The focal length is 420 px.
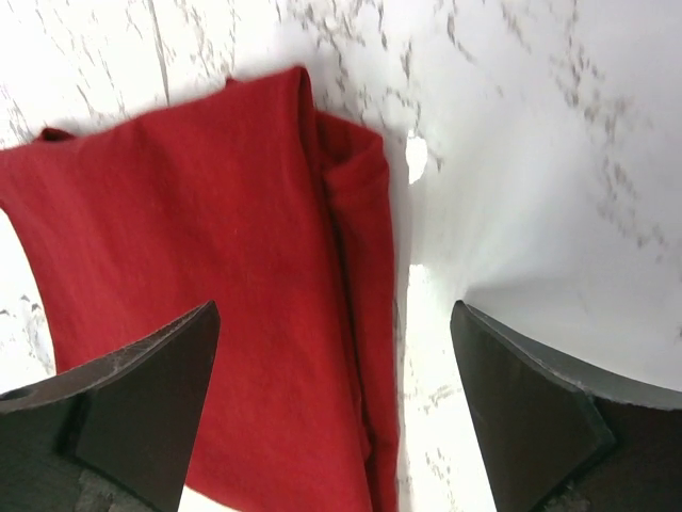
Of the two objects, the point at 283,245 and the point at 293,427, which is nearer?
the point at 283,245

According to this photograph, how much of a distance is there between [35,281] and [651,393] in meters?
0.322

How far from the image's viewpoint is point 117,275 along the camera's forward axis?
216 millimetres

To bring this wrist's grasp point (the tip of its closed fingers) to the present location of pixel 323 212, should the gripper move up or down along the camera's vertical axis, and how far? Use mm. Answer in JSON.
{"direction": "up", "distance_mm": 36}

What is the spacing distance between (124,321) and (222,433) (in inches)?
3.24

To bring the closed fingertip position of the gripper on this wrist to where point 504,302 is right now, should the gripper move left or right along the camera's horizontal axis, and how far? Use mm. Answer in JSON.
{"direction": "right", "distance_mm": 59}

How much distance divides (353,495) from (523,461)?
0.118 meters

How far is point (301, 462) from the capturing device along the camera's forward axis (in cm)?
19.5

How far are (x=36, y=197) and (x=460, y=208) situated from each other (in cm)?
23.0

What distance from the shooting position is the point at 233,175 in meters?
0.158

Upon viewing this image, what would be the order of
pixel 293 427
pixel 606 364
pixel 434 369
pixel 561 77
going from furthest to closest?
pixel 293 427 → pixel 434 369 → pixel 606 364 → pixel 561 77

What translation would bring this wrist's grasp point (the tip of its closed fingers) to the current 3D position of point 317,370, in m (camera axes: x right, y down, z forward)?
(-0.007, 0.025, 0.020)

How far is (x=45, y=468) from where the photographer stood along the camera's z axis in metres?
0.063

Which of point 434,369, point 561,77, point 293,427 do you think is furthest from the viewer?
point 293,427

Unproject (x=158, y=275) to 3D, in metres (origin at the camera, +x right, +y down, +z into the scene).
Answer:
(-0.087, 0.009, 0.200)

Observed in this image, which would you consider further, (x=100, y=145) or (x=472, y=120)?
(x=100, y=145)

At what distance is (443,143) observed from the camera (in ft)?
0.442

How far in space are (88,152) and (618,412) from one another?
222 mm

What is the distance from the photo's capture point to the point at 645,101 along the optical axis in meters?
0.105

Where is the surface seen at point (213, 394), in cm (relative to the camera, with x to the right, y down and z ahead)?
(-6.2, 6.8, 20.7)

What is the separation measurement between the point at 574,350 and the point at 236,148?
0.448 feet

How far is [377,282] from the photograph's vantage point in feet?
0.514

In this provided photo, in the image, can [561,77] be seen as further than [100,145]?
No

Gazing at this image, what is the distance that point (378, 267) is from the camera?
0.154 m

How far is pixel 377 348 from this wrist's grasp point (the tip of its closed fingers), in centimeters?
2.9

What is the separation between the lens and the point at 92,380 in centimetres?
8.3

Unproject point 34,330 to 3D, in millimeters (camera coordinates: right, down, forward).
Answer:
(-280, 67, 379)
